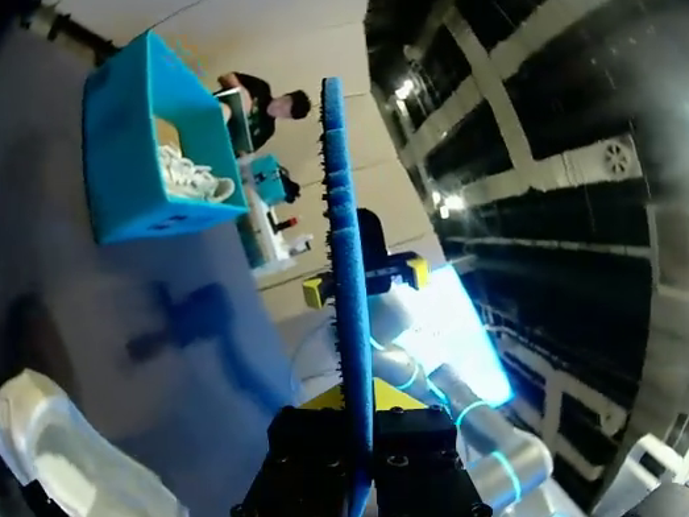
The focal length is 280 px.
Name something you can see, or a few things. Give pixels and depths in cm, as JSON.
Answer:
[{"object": "shoe", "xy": [186, 178], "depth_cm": 42.2}, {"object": "insole", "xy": [344, 280], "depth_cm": 7.0}]

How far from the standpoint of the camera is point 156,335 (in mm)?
345

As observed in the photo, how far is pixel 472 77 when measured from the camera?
3496 millimetres

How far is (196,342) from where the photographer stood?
0.46 meters

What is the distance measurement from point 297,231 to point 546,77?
145.85 inches

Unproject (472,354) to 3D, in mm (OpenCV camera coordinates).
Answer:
(804, 601, 1557)

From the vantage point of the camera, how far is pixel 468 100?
12.517ft

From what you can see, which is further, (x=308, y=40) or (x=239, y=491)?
(x=308, y=40)

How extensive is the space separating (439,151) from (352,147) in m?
3.36

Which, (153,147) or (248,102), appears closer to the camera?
(153,147)

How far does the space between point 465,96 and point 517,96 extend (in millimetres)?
1063

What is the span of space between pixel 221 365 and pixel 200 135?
0.55 metres

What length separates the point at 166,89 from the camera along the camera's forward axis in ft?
1.31

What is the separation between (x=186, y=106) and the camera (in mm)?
506

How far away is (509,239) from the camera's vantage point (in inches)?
165.13

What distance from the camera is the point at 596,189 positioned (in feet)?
7.72

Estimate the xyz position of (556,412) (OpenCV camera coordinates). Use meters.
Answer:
(4.150, 2.996, 3.669)

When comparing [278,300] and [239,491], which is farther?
[278,300]
